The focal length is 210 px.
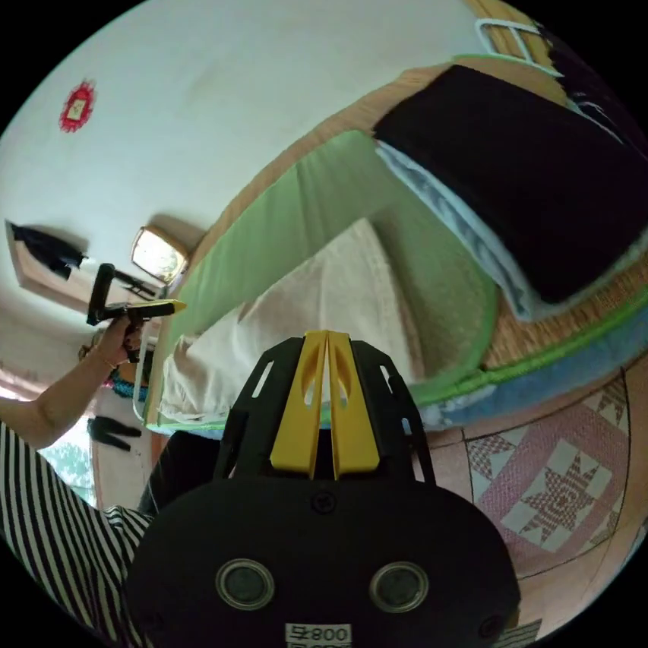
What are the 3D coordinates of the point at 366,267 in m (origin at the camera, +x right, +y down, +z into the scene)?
(0.076, -0.103, 0.372)

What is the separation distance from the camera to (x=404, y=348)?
0.281 m

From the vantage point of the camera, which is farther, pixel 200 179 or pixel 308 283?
pixel 200 179

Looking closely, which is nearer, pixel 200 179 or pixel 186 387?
pixel 186 387

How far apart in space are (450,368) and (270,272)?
52.5 centimetres

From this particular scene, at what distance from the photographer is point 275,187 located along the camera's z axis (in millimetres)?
834

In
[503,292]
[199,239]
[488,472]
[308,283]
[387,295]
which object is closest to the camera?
[503,292]

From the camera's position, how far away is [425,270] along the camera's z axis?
31.0 centimetres

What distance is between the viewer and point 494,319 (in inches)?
8.74

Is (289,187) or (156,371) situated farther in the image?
(156,371)

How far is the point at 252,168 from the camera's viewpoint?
41.31 inches

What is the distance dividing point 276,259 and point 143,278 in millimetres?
1814

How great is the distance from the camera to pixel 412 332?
28.9cm

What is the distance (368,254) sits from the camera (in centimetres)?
37.9

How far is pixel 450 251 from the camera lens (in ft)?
0.950

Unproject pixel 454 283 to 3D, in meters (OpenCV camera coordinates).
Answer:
(0.188, -0.060, 0.272)

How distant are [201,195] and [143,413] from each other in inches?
64.23

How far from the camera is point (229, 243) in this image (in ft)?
3.060

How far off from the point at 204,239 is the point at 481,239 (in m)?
1.585

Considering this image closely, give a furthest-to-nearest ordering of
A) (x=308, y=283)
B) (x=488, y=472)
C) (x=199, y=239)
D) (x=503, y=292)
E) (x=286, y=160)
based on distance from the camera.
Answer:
(x=199, y=239) → (x=286, y=160) → (x=488, y=472) → (x=308, y=283) → (x=503, y=292)

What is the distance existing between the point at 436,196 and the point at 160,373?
157.3cm

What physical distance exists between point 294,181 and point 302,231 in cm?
35.3

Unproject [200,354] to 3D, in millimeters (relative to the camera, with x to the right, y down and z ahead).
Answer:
(-435, 101, 668)
